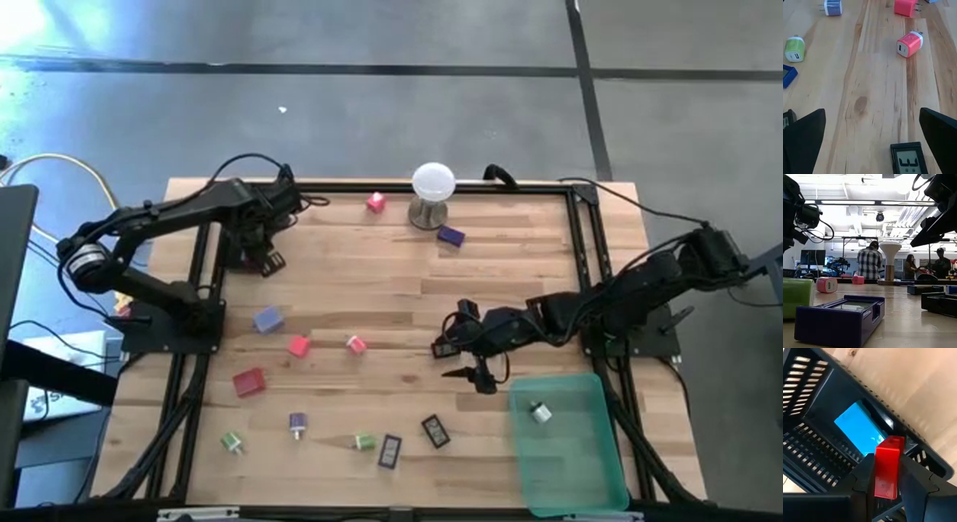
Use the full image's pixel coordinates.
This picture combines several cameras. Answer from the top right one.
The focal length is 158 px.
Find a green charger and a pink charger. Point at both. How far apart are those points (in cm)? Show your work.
Green charger: at (794, 49), depth ~ 26.4 cm
Pink charger: at (909, 43), depth ~ 25.3 cm
Difference across the image ~ 19.0 cm
Depth difference = 26.4 - 25.3 = 1.1 cm
Total distance = sqrt(difference across the image**2 + depth difference**2) = sqrt(19.0**2 + 1.1**2) = 19.0 cm
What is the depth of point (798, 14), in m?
0.38
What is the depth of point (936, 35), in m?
0.30
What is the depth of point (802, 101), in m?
0.24
